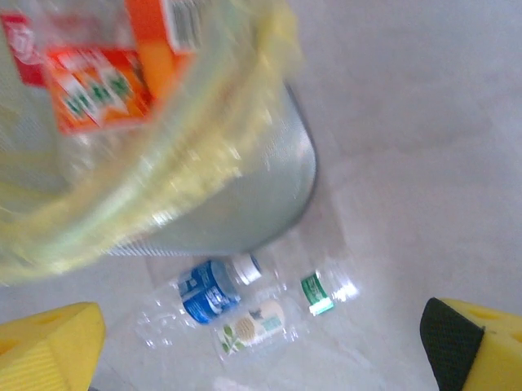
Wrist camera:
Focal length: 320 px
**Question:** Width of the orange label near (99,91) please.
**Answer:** 0.047 m

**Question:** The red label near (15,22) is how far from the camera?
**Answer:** 0.202 m

